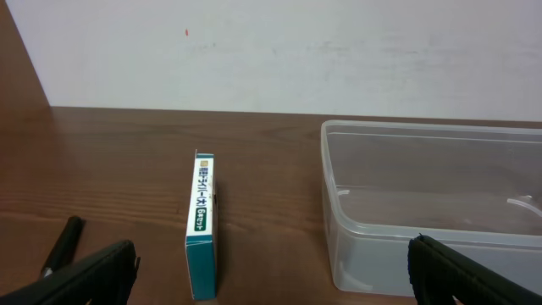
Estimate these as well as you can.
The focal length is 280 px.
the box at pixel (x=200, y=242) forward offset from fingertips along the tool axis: 91 mm
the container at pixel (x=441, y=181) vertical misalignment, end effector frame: down 124 mm
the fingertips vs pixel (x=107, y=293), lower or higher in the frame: higher
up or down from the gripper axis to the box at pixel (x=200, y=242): down
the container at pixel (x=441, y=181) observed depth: 366 mm
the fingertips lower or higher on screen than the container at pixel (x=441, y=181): lower
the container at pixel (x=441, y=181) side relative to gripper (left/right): right
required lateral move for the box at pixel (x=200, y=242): left
